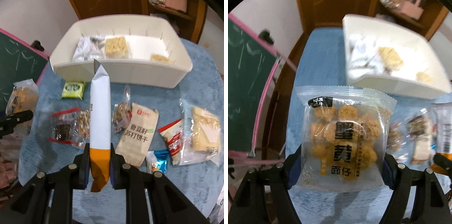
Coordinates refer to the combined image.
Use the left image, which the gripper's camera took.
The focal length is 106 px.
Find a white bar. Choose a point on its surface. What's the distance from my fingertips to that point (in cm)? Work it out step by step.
Where the fingertips would meet: at (99, 147), depth ≈ 12.9 cm
White bar: at (100, 110), depth ≈ 9.2 cm
Forward = object depth - fingertip depth = 9.2 - 12.9 = -3.7 cm
Right of the fingertips ≈ 0.0 cm
Down from the fingertips ≈ -4.4 cm
Total distance = √(forward² + right² + down²) = √((-3.7)² + 0.0² + (-4.4)²) = 5.7 cm
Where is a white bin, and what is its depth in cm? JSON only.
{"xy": [120, 74], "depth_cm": 19.9}
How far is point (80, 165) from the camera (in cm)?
8.1
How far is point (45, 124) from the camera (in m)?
0.27
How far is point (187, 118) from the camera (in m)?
0.17
